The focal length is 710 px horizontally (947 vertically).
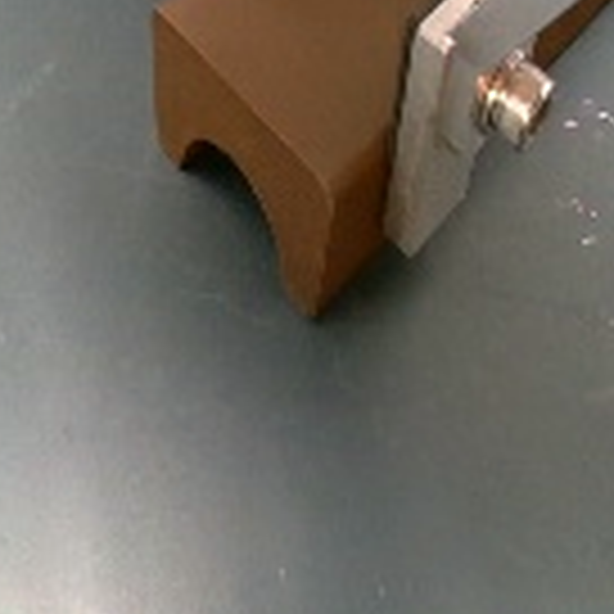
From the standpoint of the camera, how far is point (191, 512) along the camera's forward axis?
0.393 feet

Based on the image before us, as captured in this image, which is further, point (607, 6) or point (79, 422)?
point (607, 6)

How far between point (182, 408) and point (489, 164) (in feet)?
0.274

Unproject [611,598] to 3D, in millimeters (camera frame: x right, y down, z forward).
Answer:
(52, 37, 124)

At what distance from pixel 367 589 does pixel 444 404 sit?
0.103 feet

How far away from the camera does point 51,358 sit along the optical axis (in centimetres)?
12.8

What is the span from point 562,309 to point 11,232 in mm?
113

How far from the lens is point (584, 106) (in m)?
0.177

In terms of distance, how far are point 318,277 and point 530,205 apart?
58 millimetres

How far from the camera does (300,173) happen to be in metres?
0.122

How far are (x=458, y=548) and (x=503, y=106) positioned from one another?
2.22 inches

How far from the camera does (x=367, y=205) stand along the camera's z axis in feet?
0.428

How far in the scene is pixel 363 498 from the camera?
0.411 ft

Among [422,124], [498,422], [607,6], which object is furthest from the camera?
[607,6]

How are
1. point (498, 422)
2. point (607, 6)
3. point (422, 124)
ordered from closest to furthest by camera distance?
1. point (422, 124)
2. point (498, 422)
3. point (607, 6)

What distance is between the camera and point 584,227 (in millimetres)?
159

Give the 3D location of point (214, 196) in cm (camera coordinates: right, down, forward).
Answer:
(-2.0, -1.8, 14.9)

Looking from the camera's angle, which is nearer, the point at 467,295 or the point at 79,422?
the point at 79,422

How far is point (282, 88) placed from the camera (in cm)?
12.7

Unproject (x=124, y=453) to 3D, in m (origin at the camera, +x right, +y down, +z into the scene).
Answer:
(-0.032, 0.019, 0.122)

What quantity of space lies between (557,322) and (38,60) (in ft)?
0.403

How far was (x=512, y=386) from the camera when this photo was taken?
0.139 meters
